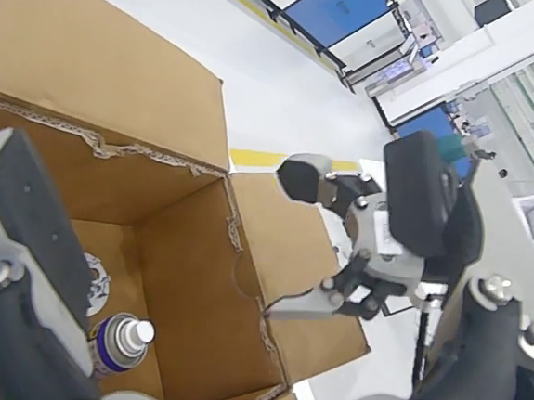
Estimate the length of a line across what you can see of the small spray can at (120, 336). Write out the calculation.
True span: about 4.3 cm
Opposite edges: (115, 315), (128, 369)
Apparent span = sqrt((128 - 115)^2 + (369 - 315)^2) = 56 px
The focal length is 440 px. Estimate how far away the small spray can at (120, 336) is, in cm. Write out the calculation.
Depth = focal length * true span / apparent span = 440 * 4.3 / 56 = 33.8 cm
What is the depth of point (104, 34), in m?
0.39
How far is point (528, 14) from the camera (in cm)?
538.4
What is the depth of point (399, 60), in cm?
609.0
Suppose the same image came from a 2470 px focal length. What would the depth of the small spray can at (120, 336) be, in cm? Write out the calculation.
Depth = focal length * true span / apparent span = 2470 * 4.3 / 56 = 189.7 cm
